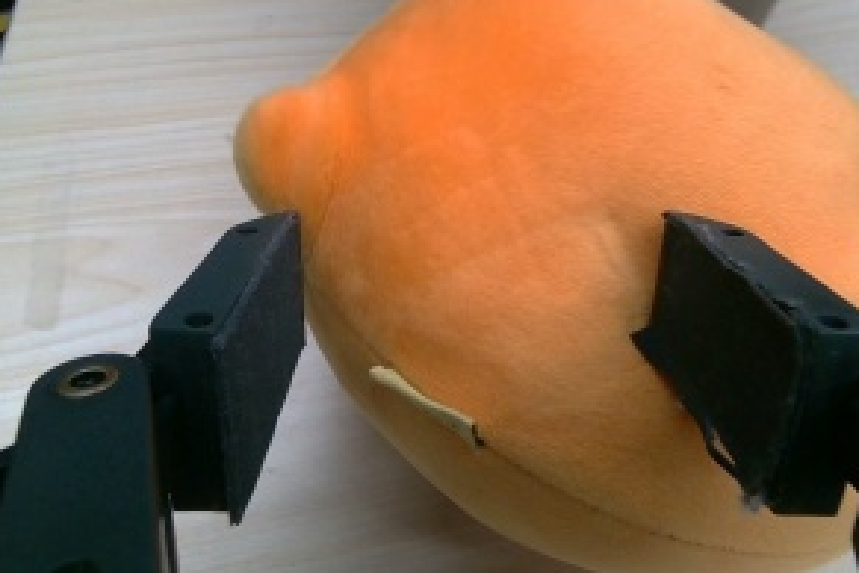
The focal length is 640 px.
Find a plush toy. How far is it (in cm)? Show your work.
Position in the image: (556, 101)
Endpoints: (413, 463), (809, 66)
Size in pixels = √((809 − 413)² + (463 − 66)²) = 561 px
Real size ≈ 9.4 cm
Depth = focal length × real size ÷ size in pixels = 640 × 9.4 ÷ 561 = 10.7 cm
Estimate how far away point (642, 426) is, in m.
0.090
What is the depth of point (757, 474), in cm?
7.2
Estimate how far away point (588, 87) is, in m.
0.116
